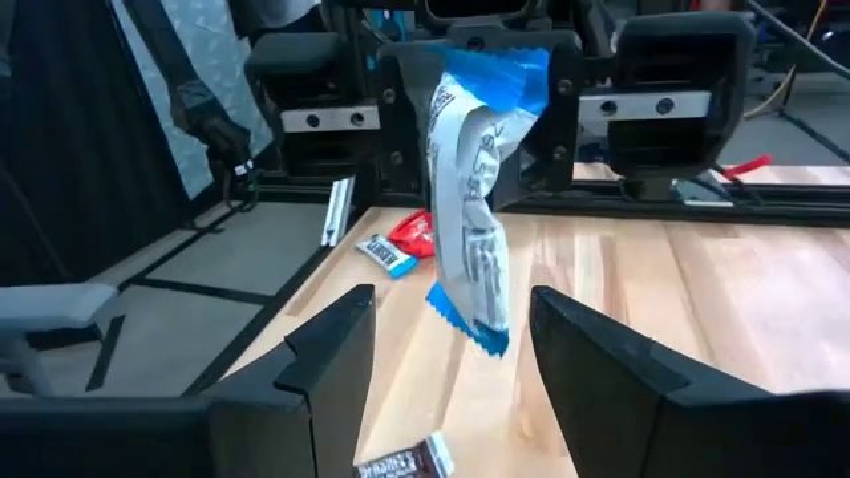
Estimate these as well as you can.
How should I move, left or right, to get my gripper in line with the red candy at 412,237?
left
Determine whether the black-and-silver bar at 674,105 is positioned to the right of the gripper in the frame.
Yes
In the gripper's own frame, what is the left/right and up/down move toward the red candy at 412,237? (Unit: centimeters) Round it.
2 to the left; 12 down
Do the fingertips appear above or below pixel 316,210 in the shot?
Below
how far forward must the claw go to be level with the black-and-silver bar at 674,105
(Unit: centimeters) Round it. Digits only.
7
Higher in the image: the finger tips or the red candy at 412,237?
The red candy at 412,237
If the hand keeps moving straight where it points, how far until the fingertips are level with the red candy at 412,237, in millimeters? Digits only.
368
